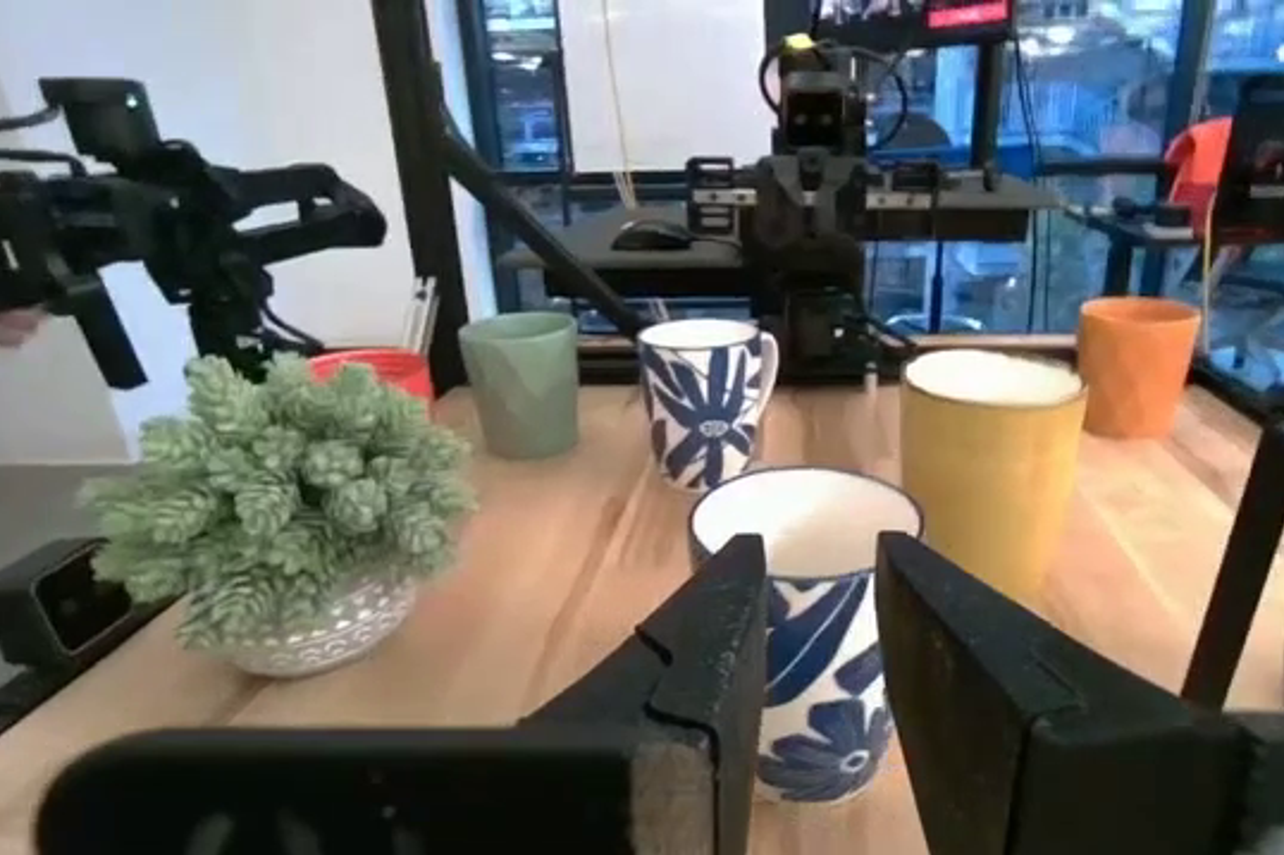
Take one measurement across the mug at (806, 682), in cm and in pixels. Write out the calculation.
True size ≈ 12.5 cm
Edges: (806, 469), (806, 801)
Size in pixels = 801 − 469 = 332 px
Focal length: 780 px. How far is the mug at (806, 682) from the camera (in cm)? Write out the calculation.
Distance = focal length × true size / size in pixels = 780 × 12.5 / 332 = 29.4 cm
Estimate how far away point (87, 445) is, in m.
2.514
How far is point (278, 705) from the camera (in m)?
0.346
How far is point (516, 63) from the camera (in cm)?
339.1
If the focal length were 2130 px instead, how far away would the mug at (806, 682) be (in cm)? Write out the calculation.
Distance = focal length × true size / size in pixels = 2130 × 12.5 / 332 = 80.2 cm
